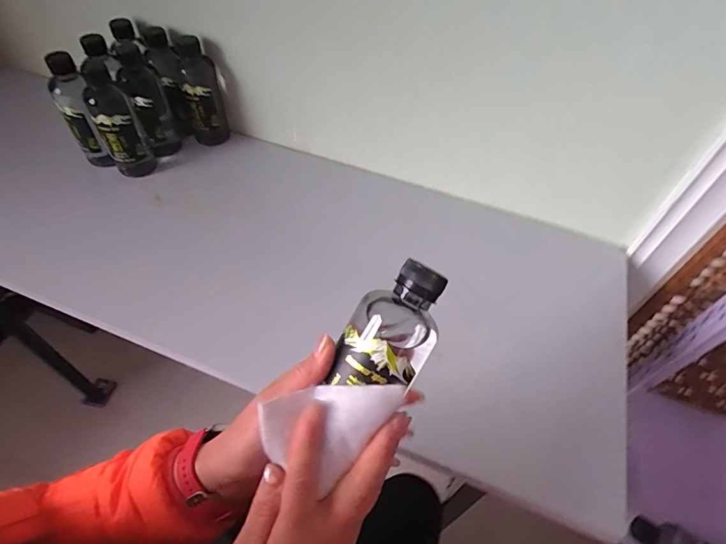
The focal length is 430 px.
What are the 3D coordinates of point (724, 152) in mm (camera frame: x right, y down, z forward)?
(410, -136, 485)

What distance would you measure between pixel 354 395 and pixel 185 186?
0.597 m

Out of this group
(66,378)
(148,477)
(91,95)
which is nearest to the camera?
(148,477)

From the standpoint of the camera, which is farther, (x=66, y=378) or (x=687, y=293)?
(x=66, y=378)

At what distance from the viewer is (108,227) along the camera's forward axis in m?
0.765

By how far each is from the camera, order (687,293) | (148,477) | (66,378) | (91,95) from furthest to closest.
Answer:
1. (66,378)
2. (687,293)
3. (91,95)
4. (148,477)

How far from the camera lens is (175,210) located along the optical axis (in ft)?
2.505

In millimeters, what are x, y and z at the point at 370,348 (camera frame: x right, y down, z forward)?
(5, 48, 272)

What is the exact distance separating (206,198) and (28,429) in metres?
0.976

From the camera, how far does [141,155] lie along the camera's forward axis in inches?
25.75

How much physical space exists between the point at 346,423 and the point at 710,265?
0.596 m

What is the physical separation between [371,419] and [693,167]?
515mm

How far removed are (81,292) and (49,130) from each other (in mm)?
345

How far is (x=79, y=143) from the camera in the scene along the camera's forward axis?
657mm

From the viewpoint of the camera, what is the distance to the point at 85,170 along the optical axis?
696mm

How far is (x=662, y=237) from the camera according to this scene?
1.938ft

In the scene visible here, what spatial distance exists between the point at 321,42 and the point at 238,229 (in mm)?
383

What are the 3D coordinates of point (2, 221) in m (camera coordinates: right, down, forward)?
(-0.659, -0.093, 0.781)

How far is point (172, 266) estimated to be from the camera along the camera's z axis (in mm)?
825

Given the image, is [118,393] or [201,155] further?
[118,393]

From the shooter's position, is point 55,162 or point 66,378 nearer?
point 55,162

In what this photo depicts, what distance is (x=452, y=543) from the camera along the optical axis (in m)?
1.099

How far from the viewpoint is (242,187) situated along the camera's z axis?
29.74 inches
